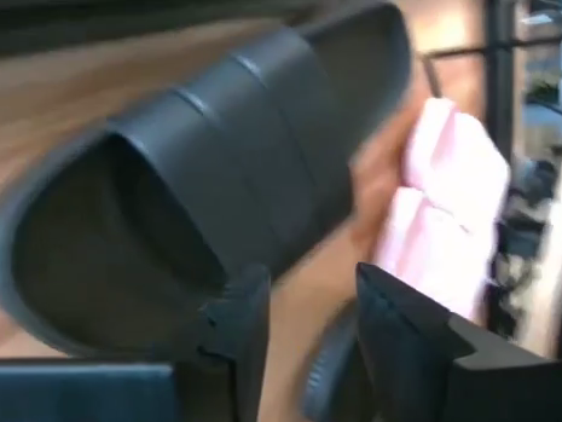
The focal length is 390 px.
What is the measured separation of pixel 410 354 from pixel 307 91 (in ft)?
0.46

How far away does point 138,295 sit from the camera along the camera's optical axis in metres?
0.17

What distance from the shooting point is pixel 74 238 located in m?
0.15

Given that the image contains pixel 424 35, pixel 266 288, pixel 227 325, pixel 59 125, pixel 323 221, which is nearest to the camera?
pixel 227 325

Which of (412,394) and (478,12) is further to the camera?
(478,12)

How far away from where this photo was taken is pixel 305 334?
28.3 centimetres

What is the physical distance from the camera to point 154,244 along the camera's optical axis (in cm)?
17.1

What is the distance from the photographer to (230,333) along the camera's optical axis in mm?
66

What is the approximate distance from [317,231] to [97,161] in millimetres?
109

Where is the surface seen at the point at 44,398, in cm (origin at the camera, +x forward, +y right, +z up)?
(3.6, -2.2, -1.7)

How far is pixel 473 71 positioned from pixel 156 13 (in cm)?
41.8

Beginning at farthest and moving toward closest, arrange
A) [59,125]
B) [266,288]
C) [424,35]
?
[424,35] → [59,125] → [266,288]

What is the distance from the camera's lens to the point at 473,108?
1.561ft

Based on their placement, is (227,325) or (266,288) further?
(266,288)

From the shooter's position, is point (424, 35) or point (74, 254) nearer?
point (74, 254)

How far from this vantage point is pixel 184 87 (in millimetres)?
154

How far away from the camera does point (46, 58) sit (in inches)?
5.58

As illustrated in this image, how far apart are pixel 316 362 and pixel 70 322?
19.1cm

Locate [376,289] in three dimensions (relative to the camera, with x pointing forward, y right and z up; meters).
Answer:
(0.086, 0.021, -0.017)

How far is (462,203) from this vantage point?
1.210 ft

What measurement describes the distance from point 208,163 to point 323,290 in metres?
0.17

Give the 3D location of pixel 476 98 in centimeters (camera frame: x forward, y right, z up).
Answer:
(48.1, 24.2, 13.9)

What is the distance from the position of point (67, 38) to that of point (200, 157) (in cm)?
6.5
